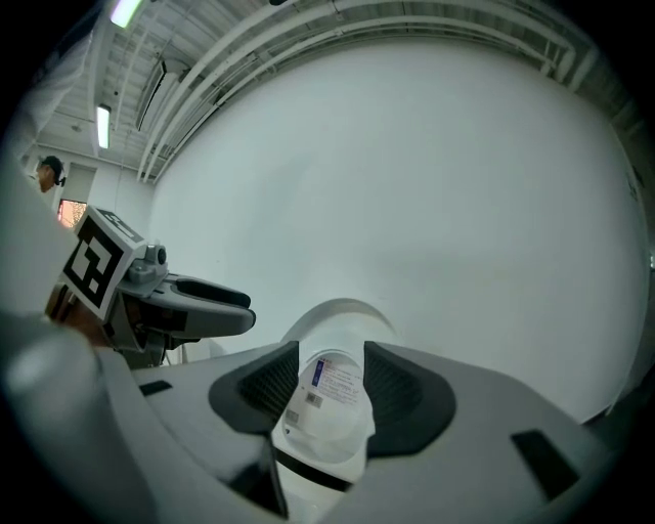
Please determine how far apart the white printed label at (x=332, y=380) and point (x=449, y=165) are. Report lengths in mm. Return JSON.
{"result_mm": 695}
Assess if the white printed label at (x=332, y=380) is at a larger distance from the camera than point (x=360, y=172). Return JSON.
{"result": false}
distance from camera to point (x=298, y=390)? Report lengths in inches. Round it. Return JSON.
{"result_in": 15}
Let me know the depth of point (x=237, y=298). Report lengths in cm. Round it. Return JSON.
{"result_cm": 19}
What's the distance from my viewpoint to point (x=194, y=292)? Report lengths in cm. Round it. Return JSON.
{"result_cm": 15}
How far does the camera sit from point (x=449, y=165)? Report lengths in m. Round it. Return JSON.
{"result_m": 0.34}
